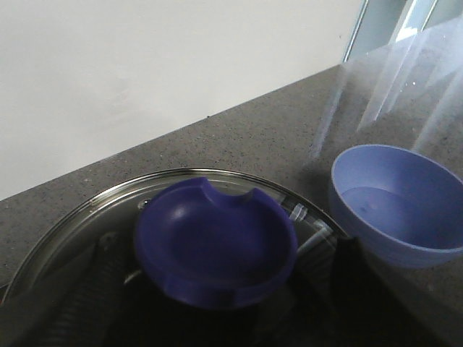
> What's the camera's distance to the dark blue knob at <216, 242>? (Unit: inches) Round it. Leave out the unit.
6
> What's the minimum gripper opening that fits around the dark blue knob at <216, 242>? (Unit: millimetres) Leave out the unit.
60
